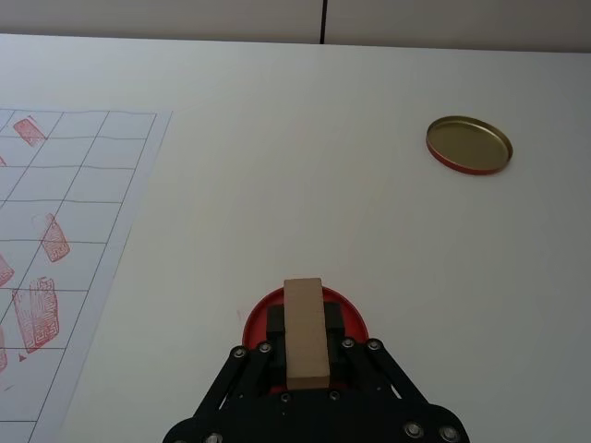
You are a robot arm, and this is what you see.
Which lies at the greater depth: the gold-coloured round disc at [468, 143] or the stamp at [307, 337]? the gold-coloured round disc
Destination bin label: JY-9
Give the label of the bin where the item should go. JY-9
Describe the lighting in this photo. The lighting is soft and fairly dim, without harsh shadows.
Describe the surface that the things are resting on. They are resting on a plain, off-white flat surface like a tabletop.
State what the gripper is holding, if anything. The gripper is holding a tan rectangular block that looks like wood.
